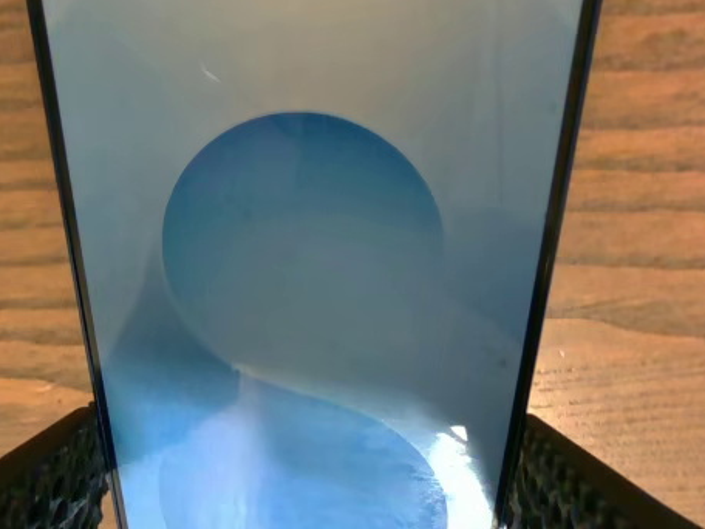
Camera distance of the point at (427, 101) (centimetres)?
7.3 centimetres
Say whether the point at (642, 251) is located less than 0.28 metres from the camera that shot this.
Yes
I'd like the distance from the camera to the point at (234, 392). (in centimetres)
8.7 centimetres
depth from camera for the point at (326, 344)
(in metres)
0.084 metres
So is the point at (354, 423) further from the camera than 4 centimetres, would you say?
Yes
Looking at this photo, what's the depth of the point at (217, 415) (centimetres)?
8.8 centimetres
